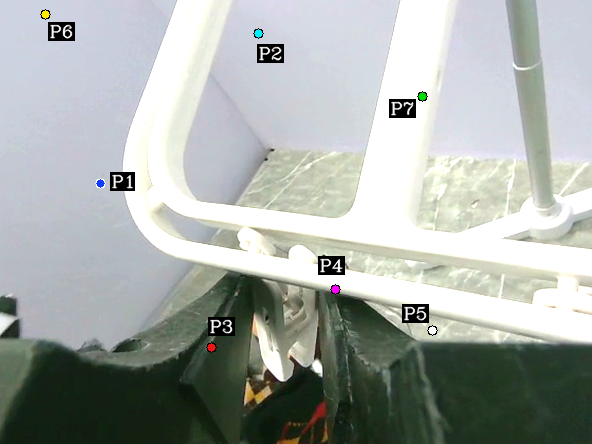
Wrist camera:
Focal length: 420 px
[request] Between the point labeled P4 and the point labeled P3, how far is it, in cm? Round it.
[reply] ~4 cm
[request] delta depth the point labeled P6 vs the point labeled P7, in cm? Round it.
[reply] ~56 cm
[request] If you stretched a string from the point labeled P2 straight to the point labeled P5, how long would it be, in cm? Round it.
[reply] ~55 cm
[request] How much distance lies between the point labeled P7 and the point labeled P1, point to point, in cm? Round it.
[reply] ~77 cm
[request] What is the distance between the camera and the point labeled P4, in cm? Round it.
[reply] ~10 cm
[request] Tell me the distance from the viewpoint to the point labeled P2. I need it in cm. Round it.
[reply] ~71 cm
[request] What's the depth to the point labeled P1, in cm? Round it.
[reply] ~76 cm
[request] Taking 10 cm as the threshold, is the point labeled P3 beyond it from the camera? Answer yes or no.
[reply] no
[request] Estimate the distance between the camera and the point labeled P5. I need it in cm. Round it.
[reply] ~54 cm
